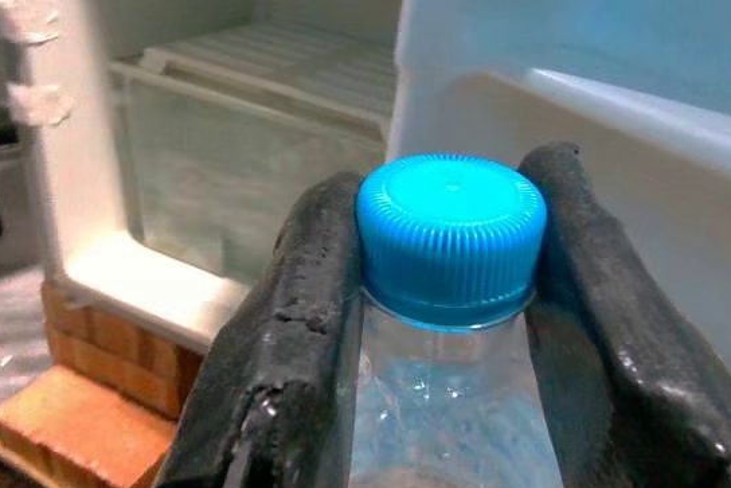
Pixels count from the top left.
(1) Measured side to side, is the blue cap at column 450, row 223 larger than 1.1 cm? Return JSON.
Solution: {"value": true}
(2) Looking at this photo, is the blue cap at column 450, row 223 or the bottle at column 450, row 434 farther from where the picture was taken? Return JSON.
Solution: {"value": "bottle"}
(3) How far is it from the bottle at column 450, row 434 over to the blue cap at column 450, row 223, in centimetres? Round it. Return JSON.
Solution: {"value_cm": 6}
